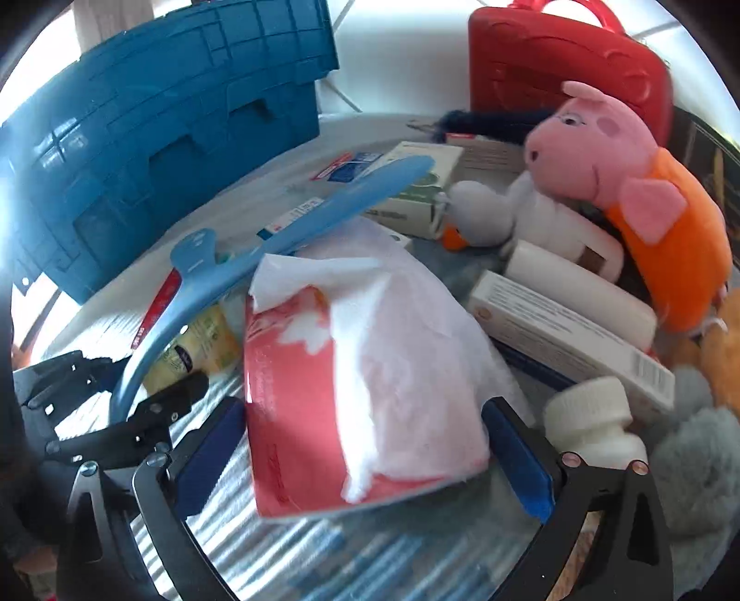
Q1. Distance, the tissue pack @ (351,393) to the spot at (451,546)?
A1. 92 mm

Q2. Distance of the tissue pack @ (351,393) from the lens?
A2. 88 mm

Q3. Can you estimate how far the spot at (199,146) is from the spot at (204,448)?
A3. 353 mm

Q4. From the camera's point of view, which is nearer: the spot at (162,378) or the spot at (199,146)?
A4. the spot at (162,378)

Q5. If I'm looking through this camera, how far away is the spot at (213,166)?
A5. 319 mm

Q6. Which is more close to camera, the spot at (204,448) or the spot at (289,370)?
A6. the spot at (204,448)

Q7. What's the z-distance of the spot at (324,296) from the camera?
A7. 117 mm

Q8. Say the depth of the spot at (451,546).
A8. 93 mm

